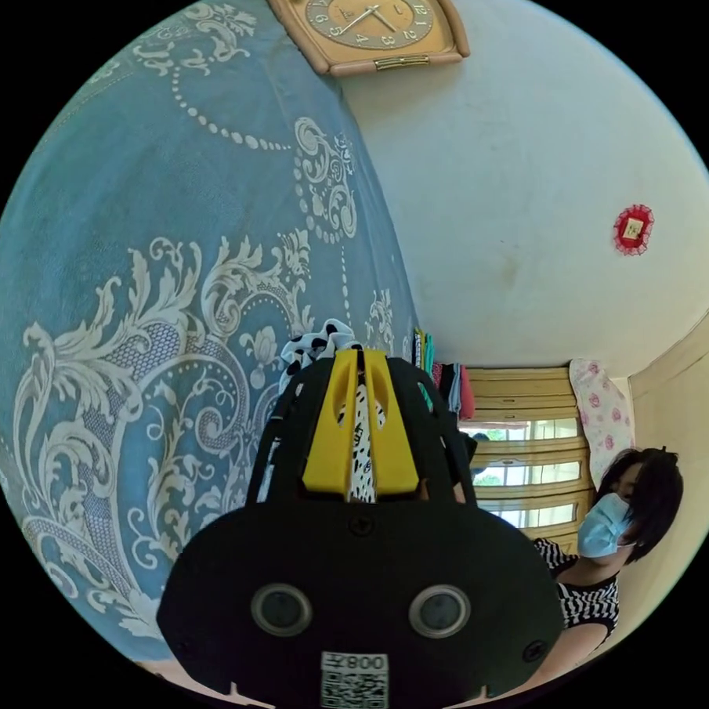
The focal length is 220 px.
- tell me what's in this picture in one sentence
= a black gripper with yellow jaws is by a black and white spotted cloth in front of a blue cloth with white scrollwork, with a clock, some hanging clothes, a window and a person in a face mask also in view.
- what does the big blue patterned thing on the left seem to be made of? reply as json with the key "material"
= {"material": "fabric"}
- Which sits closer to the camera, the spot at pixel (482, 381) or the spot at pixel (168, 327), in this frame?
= spot at pixel (168, 327)
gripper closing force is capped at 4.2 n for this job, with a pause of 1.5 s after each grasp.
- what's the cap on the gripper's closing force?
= 4.2 n
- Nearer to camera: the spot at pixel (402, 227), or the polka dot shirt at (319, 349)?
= polka dot shirt at (319, 349)
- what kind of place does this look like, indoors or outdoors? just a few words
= indoors, a room in a home
